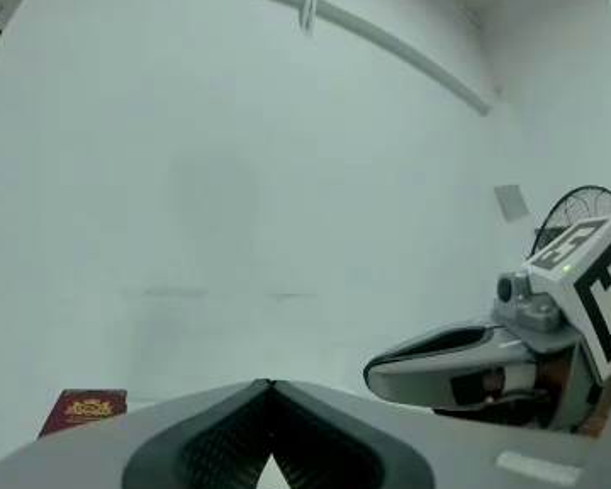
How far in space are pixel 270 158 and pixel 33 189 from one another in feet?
2.064

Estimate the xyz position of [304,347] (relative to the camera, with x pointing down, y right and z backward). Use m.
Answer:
(0.291, 0.002, -0.695)

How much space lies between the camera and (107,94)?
50.4 cm

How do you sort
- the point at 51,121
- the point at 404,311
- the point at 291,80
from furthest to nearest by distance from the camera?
1. the point at 404,311
2. the point at 291,80
3. the point at 51,121

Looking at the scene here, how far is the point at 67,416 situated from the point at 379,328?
87.1cm

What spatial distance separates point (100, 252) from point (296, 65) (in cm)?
82.3

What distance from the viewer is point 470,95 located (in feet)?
4.196

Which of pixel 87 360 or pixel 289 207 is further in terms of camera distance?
pixel 289 207

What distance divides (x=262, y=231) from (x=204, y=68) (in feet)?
1.683

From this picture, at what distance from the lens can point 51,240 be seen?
42.4 centimetres

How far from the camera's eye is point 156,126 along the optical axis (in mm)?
563

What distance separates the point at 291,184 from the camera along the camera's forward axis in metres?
0.723

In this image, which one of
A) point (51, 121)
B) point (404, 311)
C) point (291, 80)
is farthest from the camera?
point (404, 311)

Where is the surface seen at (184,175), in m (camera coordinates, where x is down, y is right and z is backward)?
(-0.178, -0.299, -0.587)

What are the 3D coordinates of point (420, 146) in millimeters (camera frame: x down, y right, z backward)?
(-406, 481, -1021)

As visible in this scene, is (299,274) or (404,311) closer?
(299,274)

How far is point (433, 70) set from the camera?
3.741 ft

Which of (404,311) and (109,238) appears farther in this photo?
(404,311)

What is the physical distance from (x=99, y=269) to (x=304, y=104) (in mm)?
755

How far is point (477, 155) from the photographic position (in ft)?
4.176

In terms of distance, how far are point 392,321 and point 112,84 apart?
3.697 feet

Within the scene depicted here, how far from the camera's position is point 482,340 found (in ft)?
0.516

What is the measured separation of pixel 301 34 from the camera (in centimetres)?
80.7
